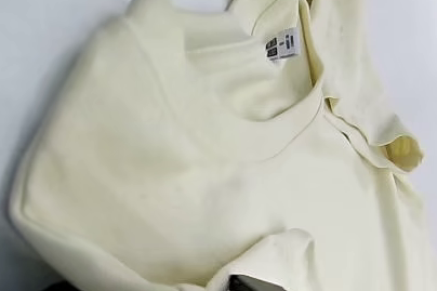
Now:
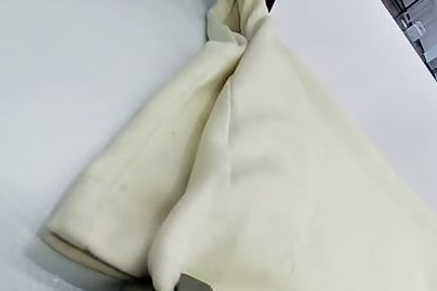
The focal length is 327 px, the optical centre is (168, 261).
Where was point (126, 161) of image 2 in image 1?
[225, 26]
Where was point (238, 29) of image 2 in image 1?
out of view
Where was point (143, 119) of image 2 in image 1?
out of view
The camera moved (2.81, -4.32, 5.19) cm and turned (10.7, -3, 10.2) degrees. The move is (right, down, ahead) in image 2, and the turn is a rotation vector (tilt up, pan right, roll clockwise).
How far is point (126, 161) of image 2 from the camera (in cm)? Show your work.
Match in image 1: (225, 26)
Lens distortion: small
Corrected for the turn = (225, 26) rotated by (-10.7, 3, -10.2) degrees = (202, 100)
Disparity in x = 202 - 126 = 76 px
Pixels from centre = 202 - 168 = 34 px
Depth = (focal length * move right - pixels from centre * move ahead) / disparity = (327 * 2.81 - 34 * 5.19) / 76 = (918.87 - 176.46) / 76 = 742.41 / 76 = 9.8 cm
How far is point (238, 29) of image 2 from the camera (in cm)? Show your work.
Match in image 1: out of view, so can't triangulate
Estimated depth ≈ 16.5 cm
